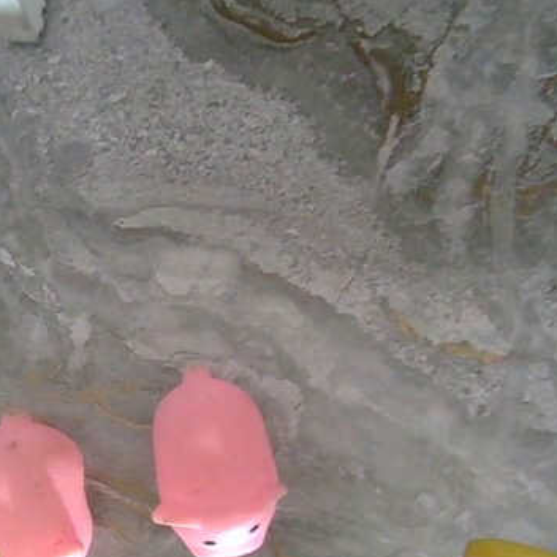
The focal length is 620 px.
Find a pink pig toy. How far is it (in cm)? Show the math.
Pixel: (219, 486)
Edge pixels: (155, 463), (275, 465)
Apparent size = √((275 - 155)² + (465 - 463)²) = 120 px
Physical size ≈ 3.0 cm
Distance = focal length · physical size / apparent size = 620 · 3.0 / 120 = 15.5 cm
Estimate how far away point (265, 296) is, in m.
0.18
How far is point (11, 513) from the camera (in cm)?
14.7
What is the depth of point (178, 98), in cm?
18.7
